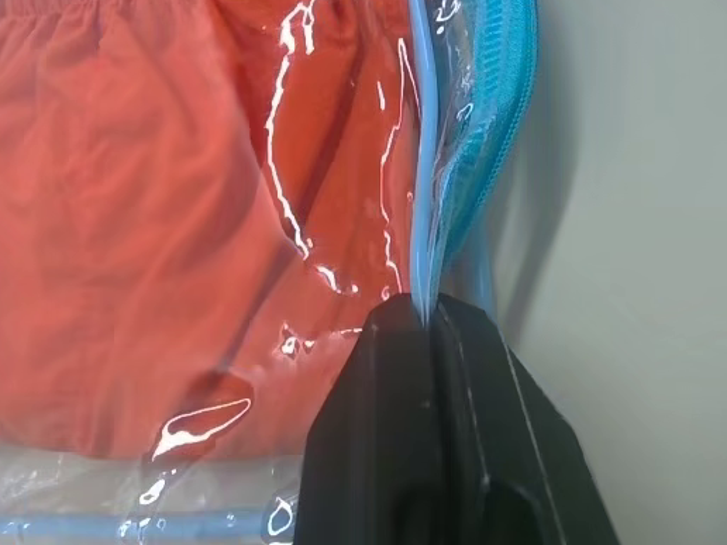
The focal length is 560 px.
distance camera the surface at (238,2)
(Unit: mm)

Around 142 mm

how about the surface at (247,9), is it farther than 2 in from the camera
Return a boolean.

True

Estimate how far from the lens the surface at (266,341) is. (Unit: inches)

Around 4.8 in

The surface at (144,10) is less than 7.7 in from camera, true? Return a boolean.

True

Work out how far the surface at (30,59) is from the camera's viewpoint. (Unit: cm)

Around 16.1 cm

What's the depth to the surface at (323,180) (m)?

Around 0.123 m

